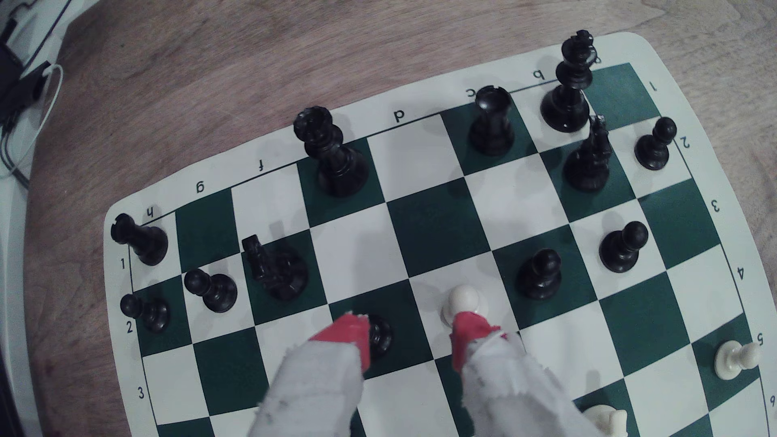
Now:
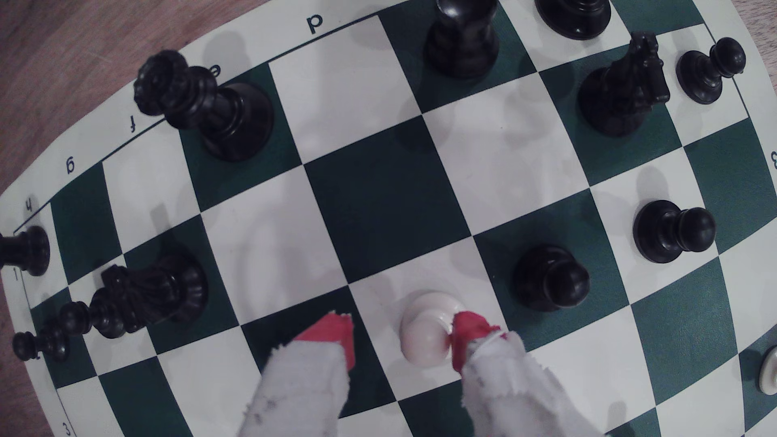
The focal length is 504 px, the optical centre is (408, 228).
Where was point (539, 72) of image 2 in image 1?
[539, 153]
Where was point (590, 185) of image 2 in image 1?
[569, 222]
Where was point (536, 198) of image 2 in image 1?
[534, 229]
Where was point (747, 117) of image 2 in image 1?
[690, 177]
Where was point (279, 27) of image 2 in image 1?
[374, 115]
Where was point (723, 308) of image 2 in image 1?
[674, 309]
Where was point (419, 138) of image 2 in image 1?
[461, 190]
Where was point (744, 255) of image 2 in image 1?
[689, 272]
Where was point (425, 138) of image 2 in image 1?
[465, 190]
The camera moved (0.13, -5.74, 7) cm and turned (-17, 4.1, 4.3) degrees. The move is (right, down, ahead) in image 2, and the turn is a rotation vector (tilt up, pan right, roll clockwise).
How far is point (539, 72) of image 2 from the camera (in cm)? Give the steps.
In image 1: (539, 153)
Lens distortion: too large to triangulate
Depth by eye ≈ 13.7 cm
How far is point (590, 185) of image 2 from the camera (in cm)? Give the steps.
In image 1: (569, 222)
Lens distortion: too large to triangulate
Depth by eye ≈ 13.5 cm
